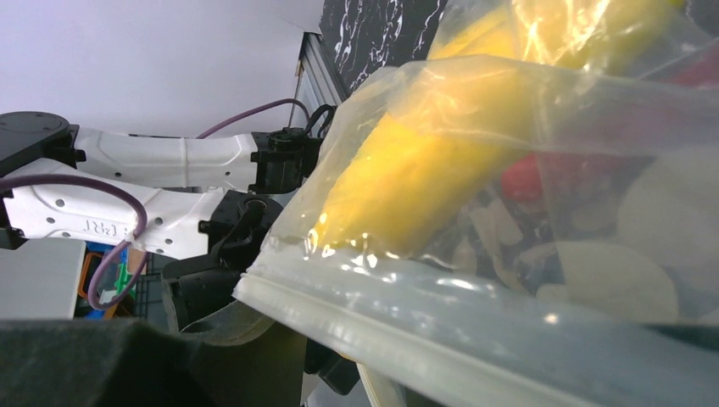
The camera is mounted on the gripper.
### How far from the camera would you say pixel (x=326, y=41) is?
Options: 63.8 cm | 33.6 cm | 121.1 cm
63.8 cm

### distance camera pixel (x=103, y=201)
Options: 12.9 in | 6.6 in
12.9 in

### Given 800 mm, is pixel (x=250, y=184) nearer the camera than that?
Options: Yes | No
Yes

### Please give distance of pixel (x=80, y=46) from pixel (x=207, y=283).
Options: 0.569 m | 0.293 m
0.569 m

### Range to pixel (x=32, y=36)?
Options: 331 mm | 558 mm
558 mm

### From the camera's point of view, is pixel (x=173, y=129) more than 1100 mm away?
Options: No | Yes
No

